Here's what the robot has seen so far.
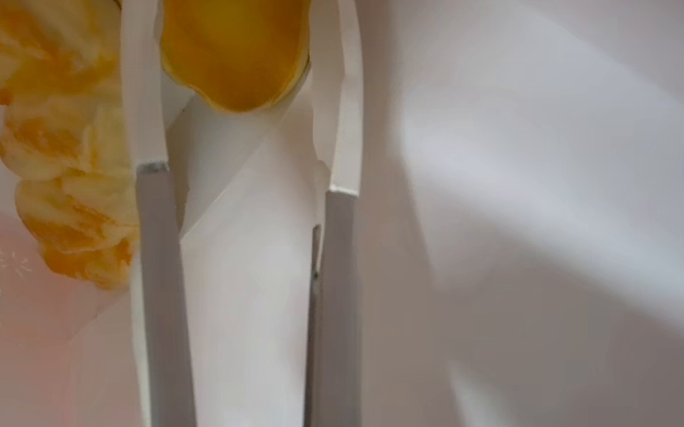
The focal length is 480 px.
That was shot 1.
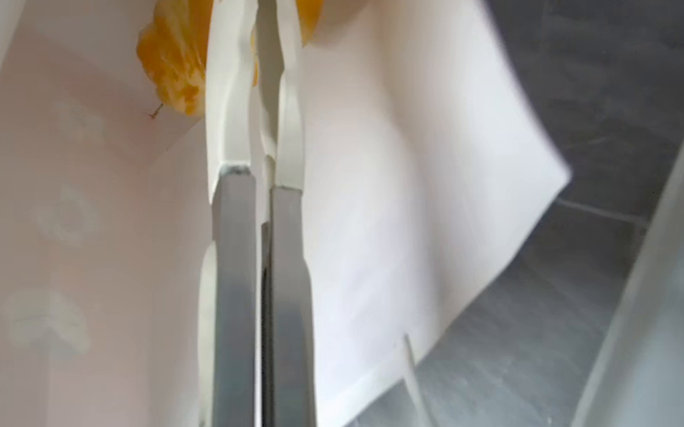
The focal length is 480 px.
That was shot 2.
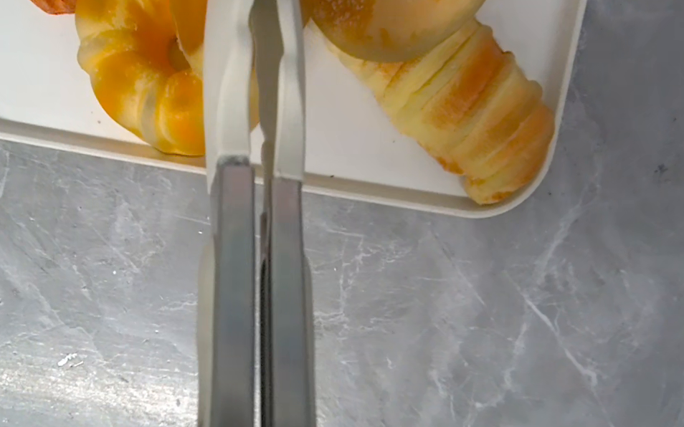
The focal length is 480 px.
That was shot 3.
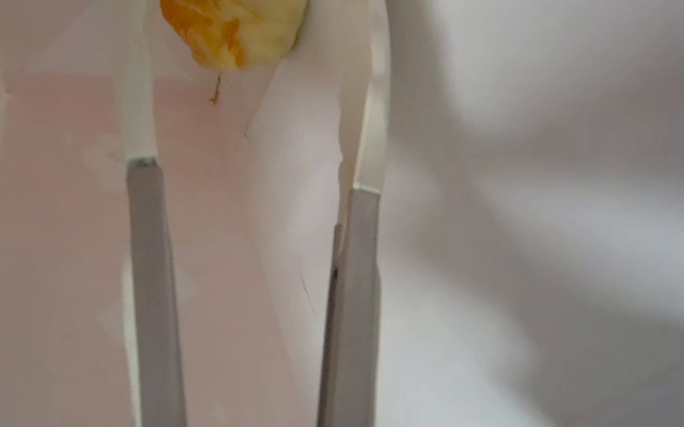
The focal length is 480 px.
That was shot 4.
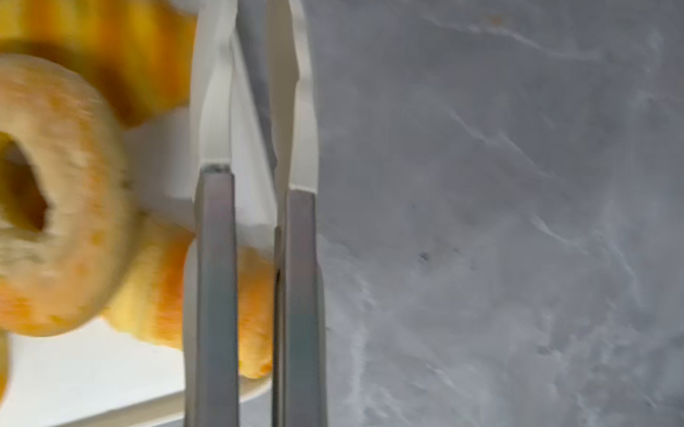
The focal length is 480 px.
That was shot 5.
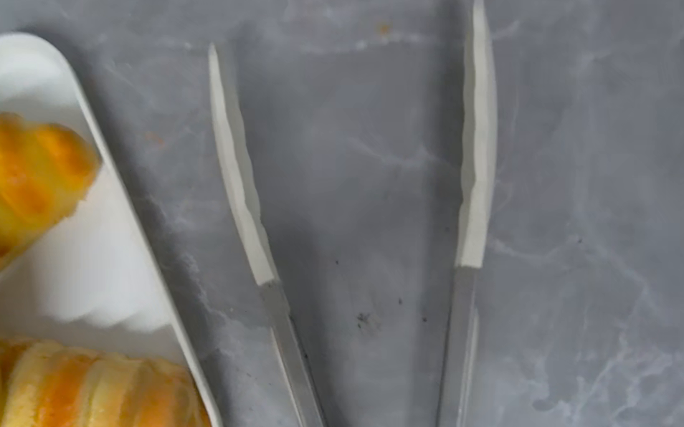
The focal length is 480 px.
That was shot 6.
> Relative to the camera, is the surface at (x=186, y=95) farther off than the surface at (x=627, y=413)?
Yes.
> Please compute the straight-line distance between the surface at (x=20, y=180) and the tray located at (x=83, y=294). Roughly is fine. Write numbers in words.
Five centimetres.
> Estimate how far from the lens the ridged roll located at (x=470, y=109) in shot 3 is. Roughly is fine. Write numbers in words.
Twenty-three centimetres.
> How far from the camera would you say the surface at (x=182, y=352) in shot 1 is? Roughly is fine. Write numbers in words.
Nine centimetres.
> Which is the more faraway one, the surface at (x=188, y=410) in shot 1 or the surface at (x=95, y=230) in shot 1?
The surface at (x=95, y=230) in shot 1.
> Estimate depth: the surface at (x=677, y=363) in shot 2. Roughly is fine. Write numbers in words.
Fifteen centimetres.
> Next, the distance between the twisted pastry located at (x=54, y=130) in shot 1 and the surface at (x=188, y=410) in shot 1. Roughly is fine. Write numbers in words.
Fifteen centimetres.
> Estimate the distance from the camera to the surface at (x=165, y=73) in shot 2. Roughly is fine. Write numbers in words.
Twenty-four centimetres.
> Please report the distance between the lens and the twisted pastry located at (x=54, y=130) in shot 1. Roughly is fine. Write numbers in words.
Eighteen centimetres.
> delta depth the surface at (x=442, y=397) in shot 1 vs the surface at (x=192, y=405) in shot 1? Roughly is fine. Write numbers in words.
Six centimetres.
